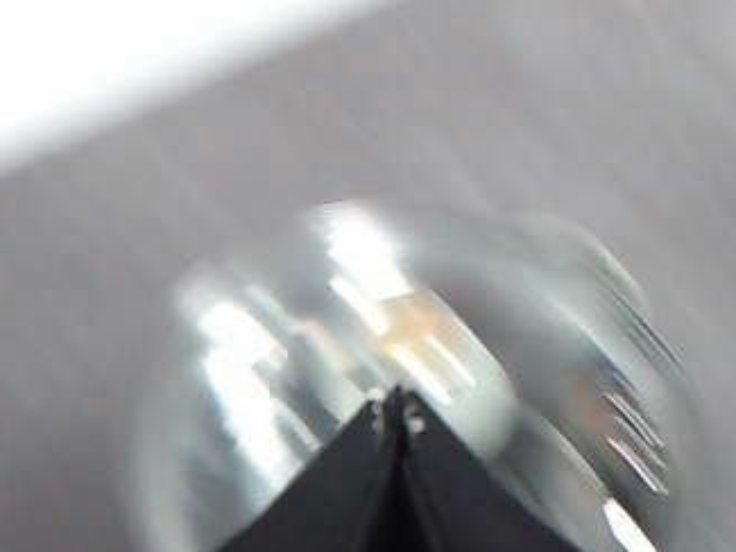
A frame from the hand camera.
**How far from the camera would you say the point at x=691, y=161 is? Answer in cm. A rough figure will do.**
The depth is 73 cm.

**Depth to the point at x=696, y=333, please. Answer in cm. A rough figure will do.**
The depth is 62 cm.

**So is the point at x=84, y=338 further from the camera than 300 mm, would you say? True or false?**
True.

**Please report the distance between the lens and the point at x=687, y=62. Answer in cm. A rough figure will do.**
Approximately 80 cm.

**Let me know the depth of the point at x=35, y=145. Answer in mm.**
About 789 mm.

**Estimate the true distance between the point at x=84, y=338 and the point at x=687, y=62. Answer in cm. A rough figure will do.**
roughly 50 cm

